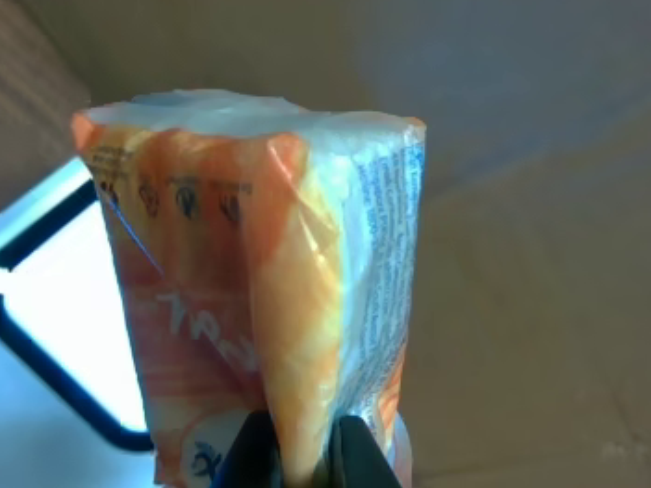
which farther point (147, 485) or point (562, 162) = point (562, 162)
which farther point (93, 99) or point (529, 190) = point (93, 99)
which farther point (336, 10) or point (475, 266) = point (475, 266)
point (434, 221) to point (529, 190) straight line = 0.04 m
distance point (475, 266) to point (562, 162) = 0.06 m
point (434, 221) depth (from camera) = 0.24 m
